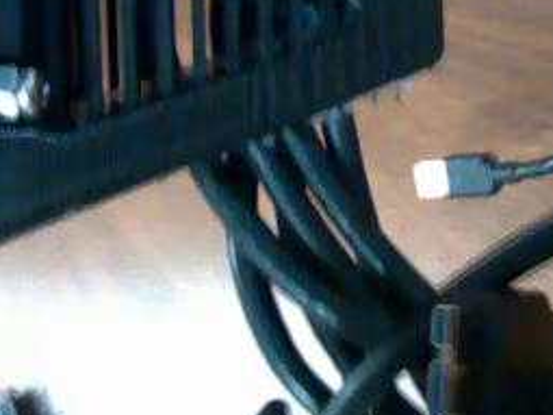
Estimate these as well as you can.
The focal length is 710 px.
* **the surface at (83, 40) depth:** 10 cm
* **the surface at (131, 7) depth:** 10 cm
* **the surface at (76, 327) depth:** 52 cm
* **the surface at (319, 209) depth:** 12 cm
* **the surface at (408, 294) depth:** 11 cm
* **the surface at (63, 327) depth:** 53 cm
